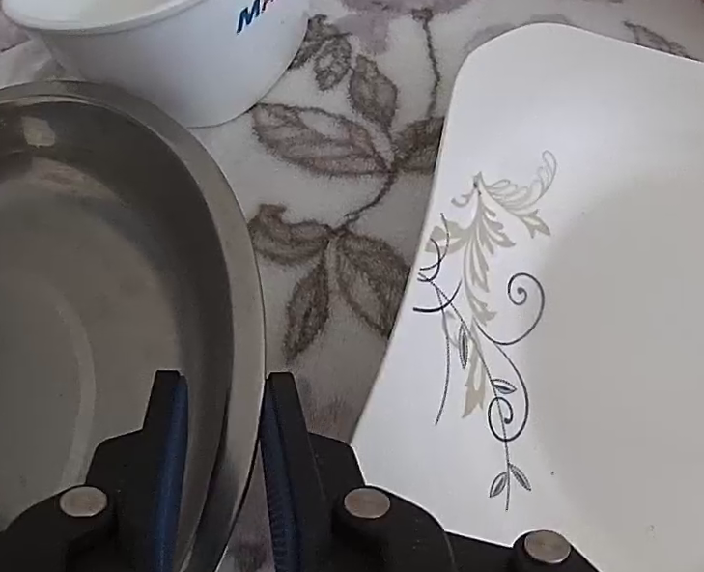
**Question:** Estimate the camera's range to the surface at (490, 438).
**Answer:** Looks like 13.0cm.

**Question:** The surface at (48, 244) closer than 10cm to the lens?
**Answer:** no

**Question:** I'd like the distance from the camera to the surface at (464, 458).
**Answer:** That's 12.4cm.

